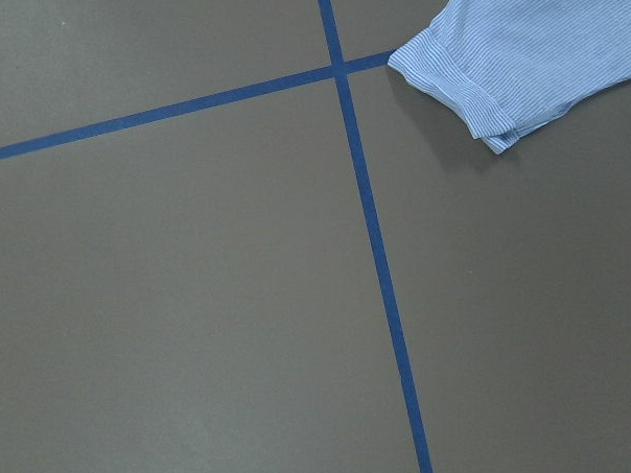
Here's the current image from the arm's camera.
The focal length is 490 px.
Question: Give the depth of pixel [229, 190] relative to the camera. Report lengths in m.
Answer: Somewhere near 0.403 m.

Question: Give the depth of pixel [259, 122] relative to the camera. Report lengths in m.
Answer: Somewhere near 0.399 m.

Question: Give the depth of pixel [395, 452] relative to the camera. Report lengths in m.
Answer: Somewhere near 0.394 m.

